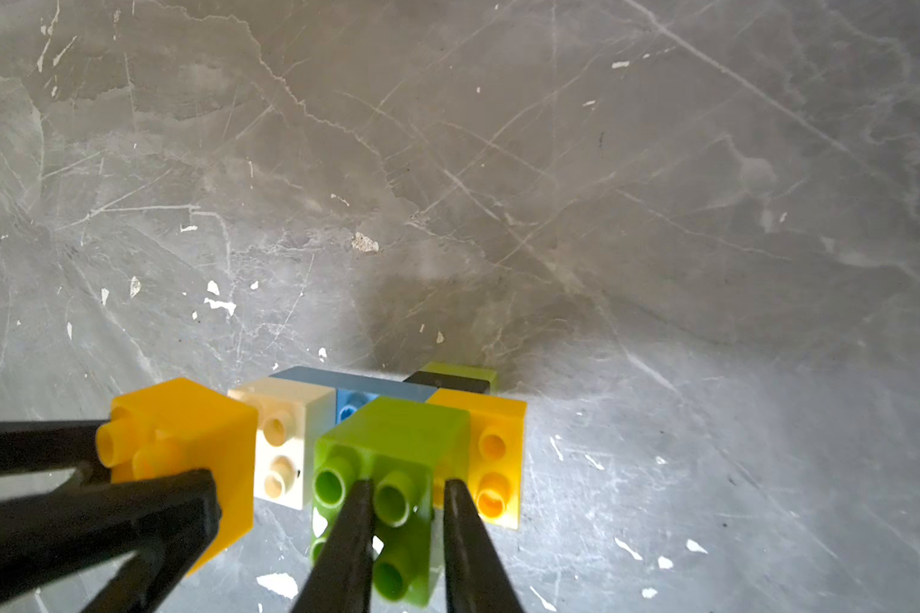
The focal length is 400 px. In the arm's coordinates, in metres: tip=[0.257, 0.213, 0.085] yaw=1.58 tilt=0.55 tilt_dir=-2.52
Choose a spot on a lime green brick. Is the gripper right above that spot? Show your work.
Lime green brick: at (399, 445)
Spot straight below the gripper: (407, 499)
Offset right in the image ≈ 0.000 m
Offset up in the image ≈ 0.013 m
Image right, in the arm's axes = (cos(yaw), sin(yaw)) = (cos(1.58), sin(1.58)) = (-0.009, 1.000)
Image up, in the arm's axes = (-sin(yaw), cos(yaw)) = (-1.000, -0.009)
Move = offset right × image right + offset up × image up = 0.000 × (-0.009, 1.000) + 0.013 × (-1.000, -0.009) = (-0.013, 0.000) m
Goal = tip + move = (0.257, 0.213) + (-0.013, 0.000) = (0.244, 0.213) m
Length of the move = √((-0.013)² + 0.000²) = 0.013 m
Lined up (within 0.02 m)? 0.013 < 0.02, so yes
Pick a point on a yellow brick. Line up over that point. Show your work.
Yellow brick: at (175, 428)
Spot straight below the gripper: (407, 499)
Offset right in the image ≈ -0.051 m
Offset up in the image ≈ 0.015 m
Image right, in the arm's axes = (cos(yaw), sin(yaw)) = (cos(1.58), sin(1.58)) = (-0.009, 1.000)
Image up, in the arm's axes = (-sin(yaw), cos(yaw)) = (-1.000, -0.009)
Move = offset right × image right + offset up × image up = -0.051 × (-0.009, 1.000) + 0.015 × (-1.000, -0.009) = (-0.015, -0.051) m
Goal = tip + move = (0.257, 0.213) + (-0.015, -0.051) = (0.242, 0.162) m
Length of the move = √((-0.015)² + (-0.051)²) = 0.053 m
Lined up before the move (within 0.02 m)? 0.053 ≥ 0.02, so no
